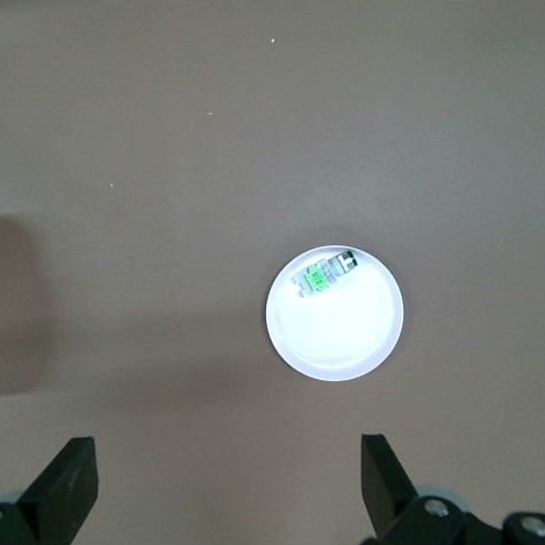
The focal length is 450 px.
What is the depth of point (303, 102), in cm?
60.5
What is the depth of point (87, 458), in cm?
14.2
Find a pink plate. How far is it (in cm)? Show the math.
Pixel: (349, 337)
Edge pixels: (286, 361), (383, 265)
Apparent size = √((383 − 286)² + (361 − 265)²) = 136 px
True size ≈ 18.5 cm
Depth = focal length × true size / apparent size = 450 × 18.5 / 136 = 61.2 cm
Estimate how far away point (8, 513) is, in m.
0.106
